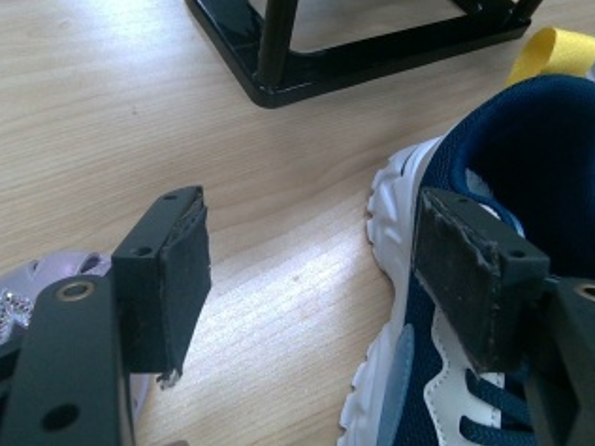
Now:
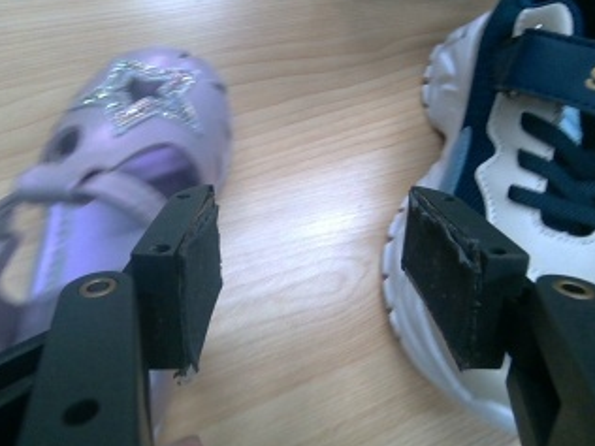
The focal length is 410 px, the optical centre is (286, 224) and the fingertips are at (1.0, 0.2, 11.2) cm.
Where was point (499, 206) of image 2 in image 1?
[452, 440]
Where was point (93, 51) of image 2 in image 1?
out of view
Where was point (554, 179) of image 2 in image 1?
[509, 410]
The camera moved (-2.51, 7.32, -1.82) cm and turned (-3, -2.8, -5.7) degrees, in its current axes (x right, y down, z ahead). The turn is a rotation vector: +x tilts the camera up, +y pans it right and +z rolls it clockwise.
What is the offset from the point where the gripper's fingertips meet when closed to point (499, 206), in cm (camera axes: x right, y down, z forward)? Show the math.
In image 1: (452, 440)
Lens distortion: small
Without the rotation = (452, 440) rotated by (3, 2.8, 5.7) degrees = (450, 433)
Disparity in y = 433 - 206 = 227 px
Pixels from centre = 433 - 224 = 209 px
Depth = (focal length · move down - pixels from centre · move ahead) / disparity = (410 · 7.32 - 209 · (-1.82)) / 227 = (3001.2 - (-380.38)) / 227 = 3381.58 / 227 = 14.9 cm
Right of the camera = (x - centre x) · depth / focal length = (499 - 286) · 14.9 / 410 = 7.7 cm
Down from the camera = (y - centre y) · depth / focal length = (206 - 224) · 14.9 / 410 = -0.7 cm
From the fingertips = (right, down, depth) - fingertips = (7.7, -0.7, 14.9) - (1.0, 0.2, 11.2) = (6.7, -0.9, 3.7) cm
Is that point where the fingertips would close? no
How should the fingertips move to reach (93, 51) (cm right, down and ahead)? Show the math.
In image 1: out of view, so can't triangulate
Depth ≈ 21.7 cm
Right of the camera = (x - centre x) · depth / focal length = (93 - 286) · 21.7 / 410 = -10.2 cm
Down from the camera = (y - centre y) · depth / focal length = (51 - 224) · 21.7 / 410 = -9.2 cm
From the fingertips = (right, down, depth) - fingertips = (-10.2, -9.2, 21.7) - (1.0, 0.2, 11.2) = (-11.2, -9.4, 10.5) cm
Is that point where the fingertips would close? no
